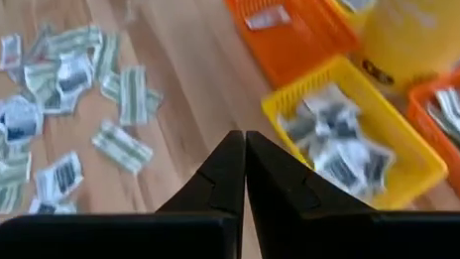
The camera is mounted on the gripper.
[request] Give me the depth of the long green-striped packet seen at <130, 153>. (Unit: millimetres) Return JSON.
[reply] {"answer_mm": 384}
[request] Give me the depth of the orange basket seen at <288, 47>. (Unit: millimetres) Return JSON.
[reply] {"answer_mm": 435}
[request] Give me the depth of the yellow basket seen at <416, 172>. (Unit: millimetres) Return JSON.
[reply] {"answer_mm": 323}
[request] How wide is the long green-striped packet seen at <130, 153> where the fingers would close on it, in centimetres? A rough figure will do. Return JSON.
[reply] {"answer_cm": 3}
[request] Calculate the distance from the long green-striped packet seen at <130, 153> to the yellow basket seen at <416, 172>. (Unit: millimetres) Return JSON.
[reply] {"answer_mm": 312}
